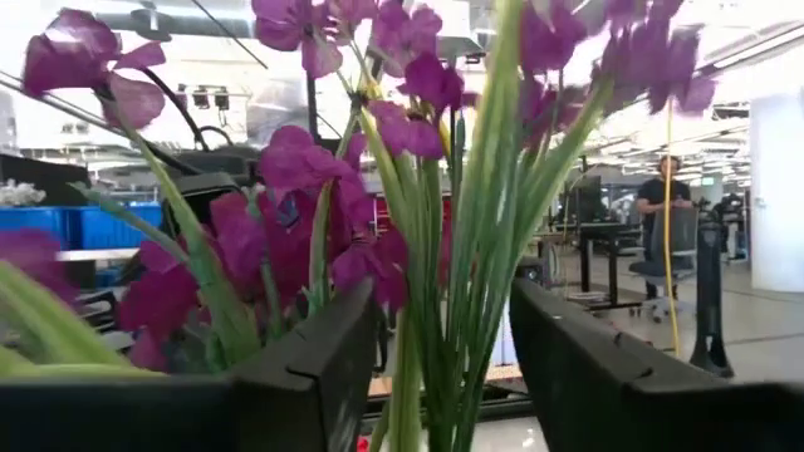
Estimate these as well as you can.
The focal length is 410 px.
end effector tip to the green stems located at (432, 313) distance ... 0.3 in.
